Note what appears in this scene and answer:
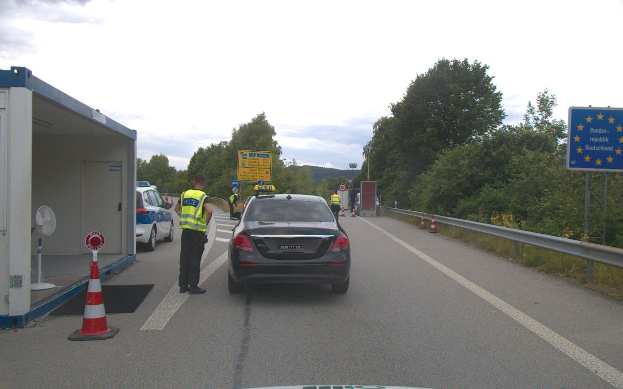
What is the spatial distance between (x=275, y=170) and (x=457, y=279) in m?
52.9

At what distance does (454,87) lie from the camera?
40.4 metres

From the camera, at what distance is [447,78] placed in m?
41.1

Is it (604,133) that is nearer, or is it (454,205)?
(604,133)

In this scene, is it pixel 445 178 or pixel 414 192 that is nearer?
pixel 445 178

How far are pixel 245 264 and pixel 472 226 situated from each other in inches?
503

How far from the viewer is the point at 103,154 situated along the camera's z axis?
11.6 m

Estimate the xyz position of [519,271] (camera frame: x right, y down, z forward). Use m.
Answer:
(4.22, 1.59, 10.87)

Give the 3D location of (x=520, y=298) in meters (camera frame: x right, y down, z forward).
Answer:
(3.08, 1.55, 7.89)

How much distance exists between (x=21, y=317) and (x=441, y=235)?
17525 mm

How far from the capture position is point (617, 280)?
9.28 metres

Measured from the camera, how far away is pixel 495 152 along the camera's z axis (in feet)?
76.2

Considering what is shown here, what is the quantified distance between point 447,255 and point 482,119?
2822 cm

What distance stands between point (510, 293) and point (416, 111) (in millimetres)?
33957

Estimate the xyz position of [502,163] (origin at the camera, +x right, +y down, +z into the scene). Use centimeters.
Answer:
(844, -119, 2378)

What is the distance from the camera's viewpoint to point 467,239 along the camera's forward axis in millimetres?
18609

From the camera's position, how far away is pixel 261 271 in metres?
6.95

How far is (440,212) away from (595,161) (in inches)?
477

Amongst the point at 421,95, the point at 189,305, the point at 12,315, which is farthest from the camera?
the point at 421,95

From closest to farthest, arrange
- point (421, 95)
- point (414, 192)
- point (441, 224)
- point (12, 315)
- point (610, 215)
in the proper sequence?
point (12, 315)
point (610, 215)
point (441, 224)
point (414, 192)
point (421, 95)

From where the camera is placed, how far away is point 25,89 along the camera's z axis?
5.83 meters

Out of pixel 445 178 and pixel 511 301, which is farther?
pixel 445 178

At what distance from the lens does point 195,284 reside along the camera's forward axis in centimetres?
775
